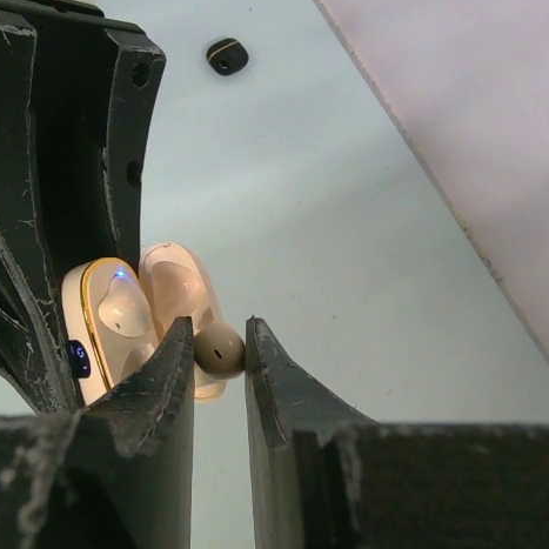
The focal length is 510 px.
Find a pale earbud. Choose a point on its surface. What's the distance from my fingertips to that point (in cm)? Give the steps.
Where the fingertips would meet: at (222, 327), depth: about 14.9 cm
Pale earbud: at (218, 343), depth: about 14.1 cm
Forward = object depth - fingertip depth = 14.1 - 14.9 = -0.8 cm
Right of the fingertips: about -0.1 cm
Down from the fingertips: about 0.4 cm
Total distance = sqrt(forward^2 + right^2 + down^2) = sqrt((-0.8)^2 + (-0.1)^2 + 0.4^2) = 0.9 cm
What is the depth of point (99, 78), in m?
0.161
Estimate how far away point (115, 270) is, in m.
0.152
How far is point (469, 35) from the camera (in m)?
0.605
